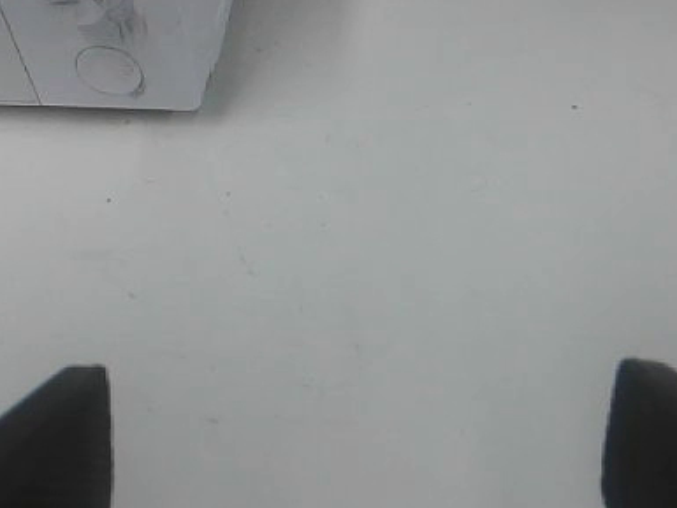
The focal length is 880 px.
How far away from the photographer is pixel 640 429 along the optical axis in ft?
0.358

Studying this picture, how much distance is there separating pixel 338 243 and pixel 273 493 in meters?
0.134

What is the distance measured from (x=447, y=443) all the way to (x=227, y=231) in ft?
0.530

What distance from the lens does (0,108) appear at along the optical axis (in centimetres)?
52.7

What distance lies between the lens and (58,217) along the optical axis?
1.562 feet

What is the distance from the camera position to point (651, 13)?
0.564 m

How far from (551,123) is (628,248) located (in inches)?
3.73

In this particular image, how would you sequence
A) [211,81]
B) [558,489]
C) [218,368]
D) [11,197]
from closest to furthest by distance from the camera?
[558,489], [218,368], [11,197], [211,81]

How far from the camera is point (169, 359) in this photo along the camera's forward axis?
42.2 cm

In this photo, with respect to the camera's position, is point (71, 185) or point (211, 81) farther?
point (211, 81)

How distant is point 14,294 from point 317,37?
244 millimetres

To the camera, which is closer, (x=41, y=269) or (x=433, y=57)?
(x=41, y=269)

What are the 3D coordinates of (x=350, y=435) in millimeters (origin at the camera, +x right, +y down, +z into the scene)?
(6, 80, 396)

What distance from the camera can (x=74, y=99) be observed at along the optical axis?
49.8cm

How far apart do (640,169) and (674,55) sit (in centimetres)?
10.4

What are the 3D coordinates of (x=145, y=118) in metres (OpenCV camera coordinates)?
(-0.114, -0.080, 0.519)

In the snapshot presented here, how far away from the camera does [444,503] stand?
376 mm

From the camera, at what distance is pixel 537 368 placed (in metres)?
0.412

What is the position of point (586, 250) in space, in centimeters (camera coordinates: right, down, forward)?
(12.8, -0.2, 45.2)

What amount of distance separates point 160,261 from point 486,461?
191 millimetres

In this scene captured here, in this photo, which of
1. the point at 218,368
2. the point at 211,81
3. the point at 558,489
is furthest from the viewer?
the point at 211,81

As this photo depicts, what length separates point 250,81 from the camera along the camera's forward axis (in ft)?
1.756

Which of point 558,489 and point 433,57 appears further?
point 433,57
